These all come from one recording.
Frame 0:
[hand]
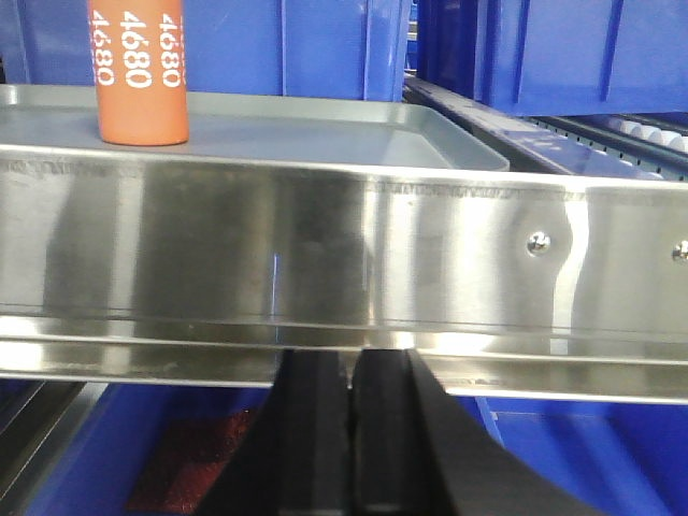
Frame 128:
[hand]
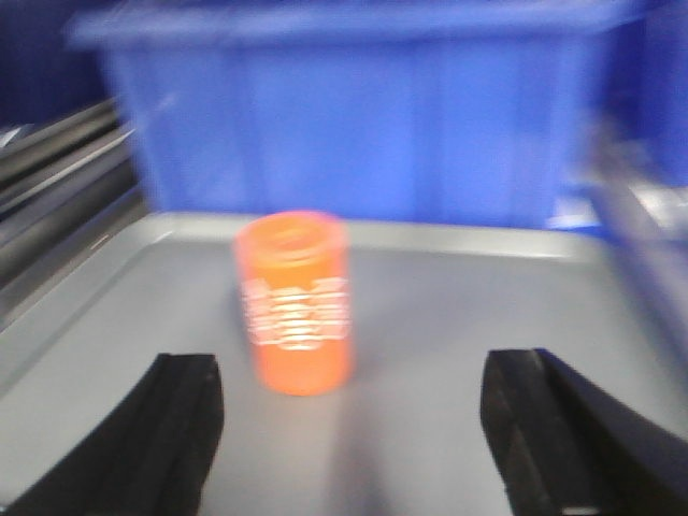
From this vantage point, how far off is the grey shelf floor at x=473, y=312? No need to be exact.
About 32 centimeters from the camera.
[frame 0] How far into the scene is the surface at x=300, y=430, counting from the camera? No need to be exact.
It's about 8 centimeters away.
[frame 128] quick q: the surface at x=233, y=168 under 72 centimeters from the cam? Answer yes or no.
yes
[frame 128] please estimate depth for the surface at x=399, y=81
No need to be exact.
The surface at x=399, y=81 sits about 34 centimeters away.
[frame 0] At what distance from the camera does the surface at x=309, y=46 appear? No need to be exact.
I'd say 43 centimeters.
